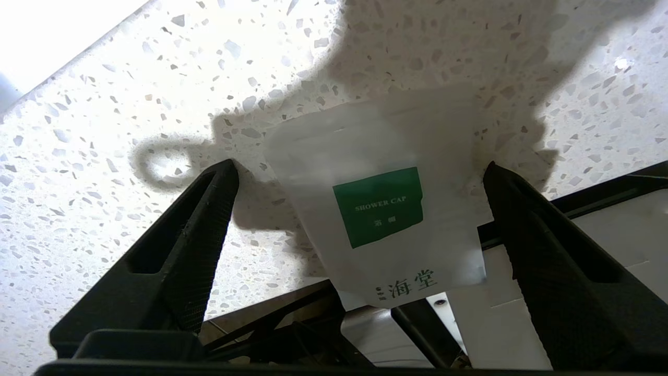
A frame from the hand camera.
Looking at the counter @ [104, 157] and the spot at [423, 342], what sits nearer the lens is the counter @ [104, 157].
From the camera's viewpoint, the closer of the spot at [353, 76] and the spot at [104, 179] is the spot at [353, 76].
Of the spot at [424, 34] and the packet @ [379, 203], the one in front from the camera's view is the spot at [424, 34].
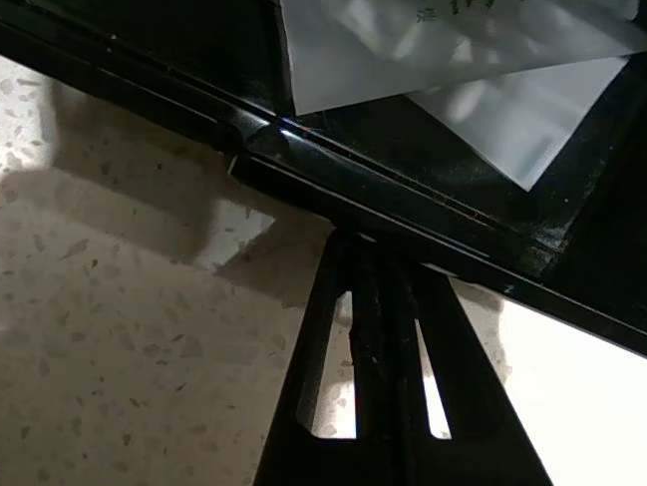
Looking at the spot at [471, 177] and the spot at [112, 354], what sits nearer the lens is the spot at [471, 177].
From the camera's viewpoint, the closer of the spot at [490, 199] and the spot at [115, 344] is the spot at [490, 199].
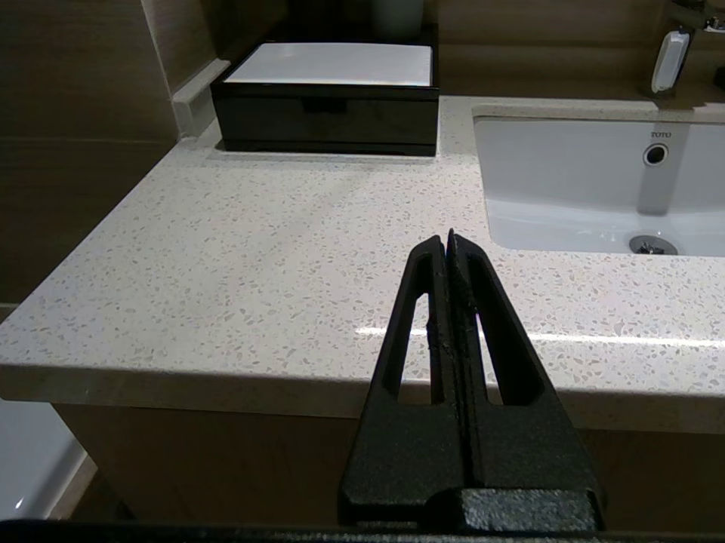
Looking at the white sink @ [677, 188] and the spot at [195, 172], what sits nearer the lens is the spot at [195, 172].
From the camera's viewpoint, the closer of the spot at [205, 302] and the spot at [608, 157] is the spot at [205, 302].
